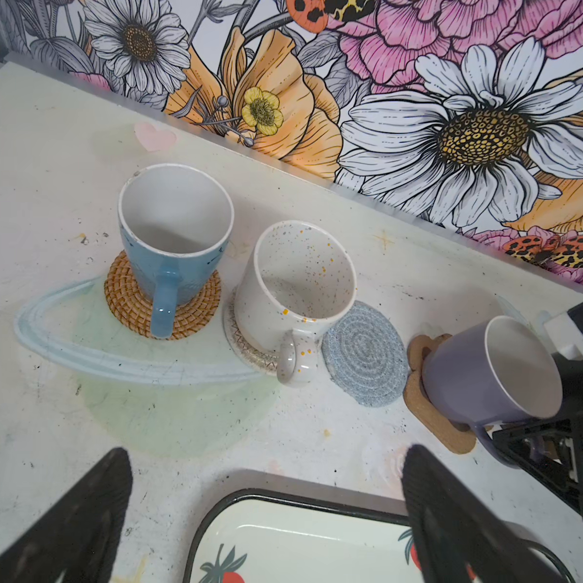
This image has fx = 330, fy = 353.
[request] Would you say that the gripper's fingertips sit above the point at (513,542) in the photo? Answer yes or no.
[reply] Yes.
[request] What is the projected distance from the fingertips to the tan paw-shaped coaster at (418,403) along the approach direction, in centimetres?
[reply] Roughly 19.3 centimetres ahead of the tips.
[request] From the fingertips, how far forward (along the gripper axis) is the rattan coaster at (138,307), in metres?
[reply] 0.200 metres more.
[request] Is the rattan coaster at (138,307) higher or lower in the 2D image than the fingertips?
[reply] The rattan coaster at (138,307) is higher in the 2D image.
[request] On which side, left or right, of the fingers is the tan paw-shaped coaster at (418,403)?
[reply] Hmm, right.
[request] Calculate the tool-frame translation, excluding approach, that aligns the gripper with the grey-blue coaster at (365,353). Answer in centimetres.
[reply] To line the gripper up with the grey-blue coaster at (365,353) in its own frame, it should move 10.8 centimetres right and 13.9 centimetres down.
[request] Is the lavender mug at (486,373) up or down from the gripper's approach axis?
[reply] To aim directly at the lavender mug at (486,373), the end effector must shift, in its own frame, down.
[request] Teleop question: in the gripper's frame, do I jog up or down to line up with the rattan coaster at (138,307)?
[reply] In the gripper's frame, the vertical direction toward the rattan coaster at (138,307) is down.
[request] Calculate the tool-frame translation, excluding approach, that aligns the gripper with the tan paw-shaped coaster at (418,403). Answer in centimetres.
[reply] The in-plane displacement from the gripper axis to the tan paw-shaped coaster at (418,403) amounts to 16.2 centimetres right and 17.8 centimetres down.
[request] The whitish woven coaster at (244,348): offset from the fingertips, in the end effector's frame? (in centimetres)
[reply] The hand-frame displacement from the fingertips to the whitish woven coaster at (244,348) is 2.1 centimetres left, 10.7 centimetres down and 19.4 centimetres forward.
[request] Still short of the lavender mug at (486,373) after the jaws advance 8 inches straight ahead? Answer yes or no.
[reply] No.
